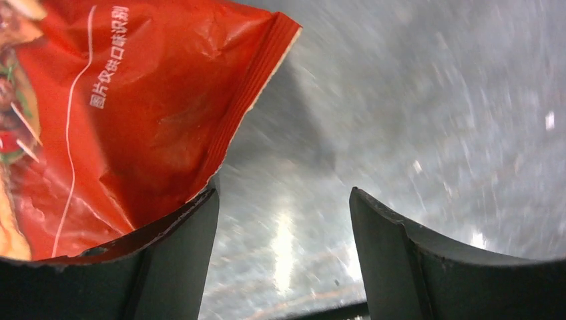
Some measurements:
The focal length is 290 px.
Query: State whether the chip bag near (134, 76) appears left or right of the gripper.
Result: left
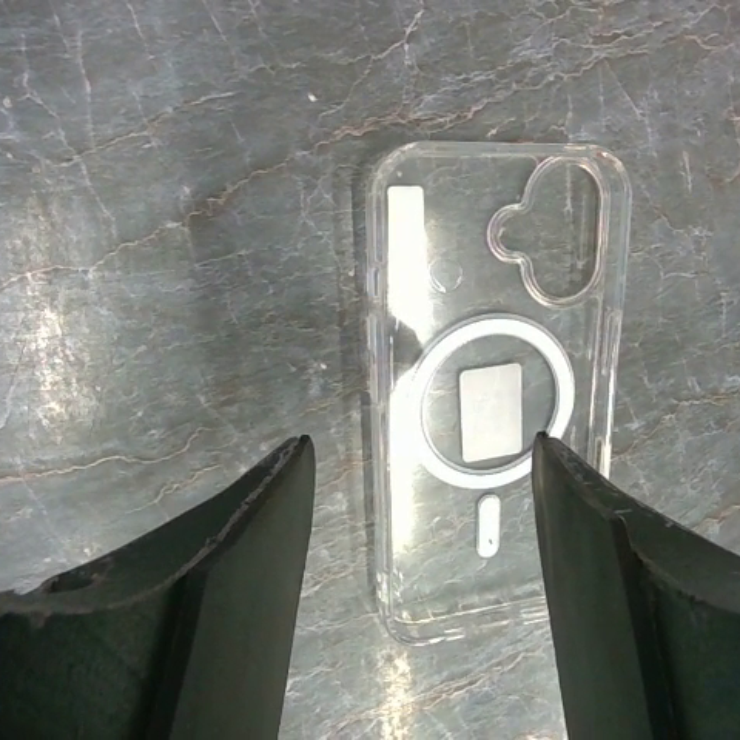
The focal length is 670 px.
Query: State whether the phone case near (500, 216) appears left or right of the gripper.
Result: right
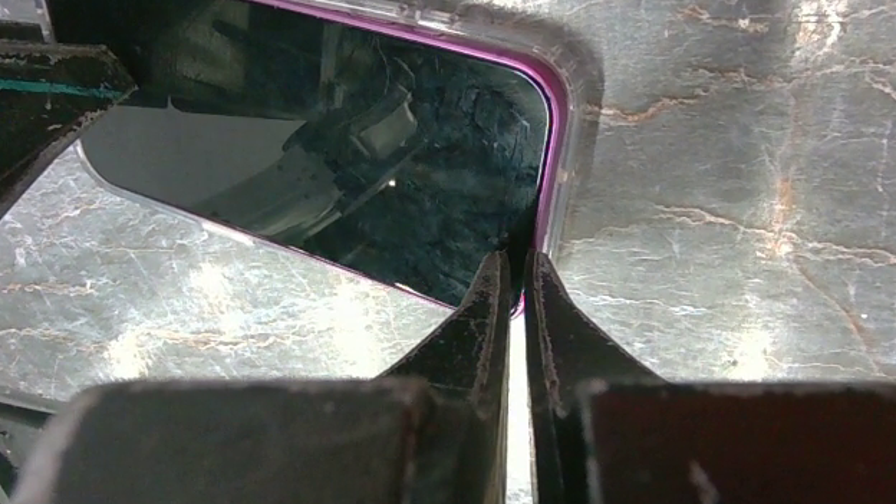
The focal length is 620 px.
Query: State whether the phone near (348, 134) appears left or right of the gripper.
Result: left
